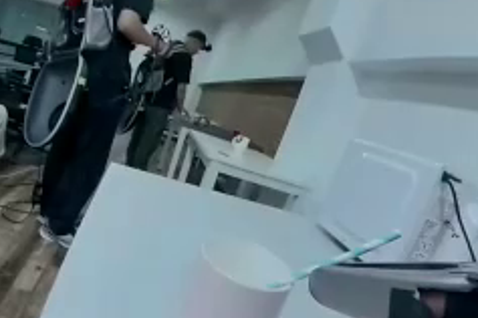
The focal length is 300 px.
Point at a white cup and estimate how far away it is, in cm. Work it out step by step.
Pixel: (228, 300)
Edge pixels: (188, 284), (278, 313)
Apparent size = √((278 − 188)² + (313 − 284)²) = 95 px
Physical size ≈ 7.3 cm
Distance = focal length × physical size / apparent size = 300 × 7.3 / 95 = 23.1 cm
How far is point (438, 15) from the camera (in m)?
1.06
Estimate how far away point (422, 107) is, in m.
1.20
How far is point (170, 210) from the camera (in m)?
0.55
